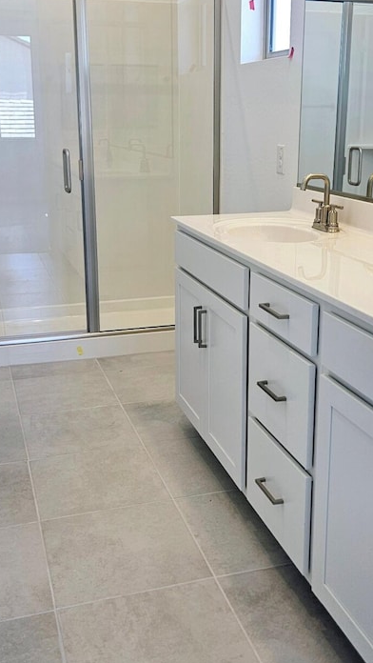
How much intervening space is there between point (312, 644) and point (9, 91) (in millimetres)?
3203

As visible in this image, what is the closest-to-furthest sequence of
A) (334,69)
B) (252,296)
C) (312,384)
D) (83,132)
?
(312,384), (252,296), (334,69), (83,132)

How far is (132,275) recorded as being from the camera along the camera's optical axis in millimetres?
4050

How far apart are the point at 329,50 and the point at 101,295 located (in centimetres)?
201

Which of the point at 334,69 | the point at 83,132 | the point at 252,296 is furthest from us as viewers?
the point at 83,132

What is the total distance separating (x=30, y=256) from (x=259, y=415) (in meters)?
2.43

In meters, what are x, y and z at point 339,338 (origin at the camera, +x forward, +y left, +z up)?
(1.43, -0.32, -0.01)

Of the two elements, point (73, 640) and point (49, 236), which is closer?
point (73, 640)

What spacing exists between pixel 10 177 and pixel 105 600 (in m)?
2.71

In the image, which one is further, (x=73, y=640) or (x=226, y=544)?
(x=226, y=544)

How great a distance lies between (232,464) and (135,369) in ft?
4.60

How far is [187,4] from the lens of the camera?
11.5 ft

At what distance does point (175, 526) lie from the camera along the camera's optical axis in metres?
2.14

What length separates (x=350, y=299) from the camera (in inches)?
54.8

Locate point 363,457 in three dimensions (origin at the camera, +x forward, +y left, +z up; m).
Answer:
(1.37, -0.35, -0.25)

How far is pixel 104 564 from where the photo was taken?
197 cm

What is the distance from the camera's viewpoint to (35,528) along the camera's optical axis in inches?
84.5

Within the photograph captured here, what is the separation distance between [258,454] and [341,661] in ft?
1.82

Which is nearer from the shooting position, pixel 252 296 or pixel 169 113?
pixel 252 296

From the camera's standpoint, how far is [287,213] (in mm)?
2683

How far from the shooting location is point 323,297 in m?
1.47

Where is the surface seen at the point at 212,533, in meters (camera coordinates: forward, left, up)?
(2.10, -0.08, -0.60)

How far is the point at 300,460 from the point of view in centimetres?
168
